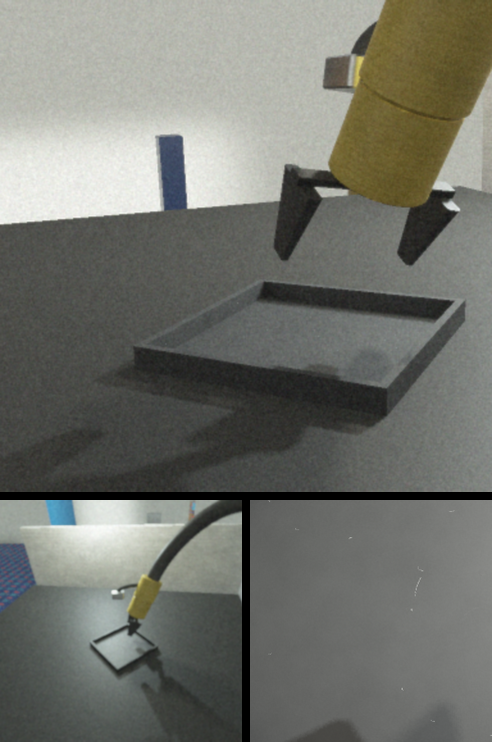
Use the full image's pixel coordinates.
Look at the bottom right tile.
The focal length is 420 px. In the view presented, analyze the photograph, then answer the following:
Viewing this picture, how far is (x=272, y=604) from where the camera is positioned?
19.5 centimetres

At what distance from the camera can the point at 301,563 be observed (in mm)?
190

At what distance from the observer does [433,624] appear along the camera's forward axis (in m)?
0.173

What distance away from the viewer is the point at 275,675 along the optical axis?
0.196 metres

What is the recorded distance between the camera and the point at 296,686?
193 millimetres

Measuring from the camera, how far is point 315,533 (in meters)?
0.187
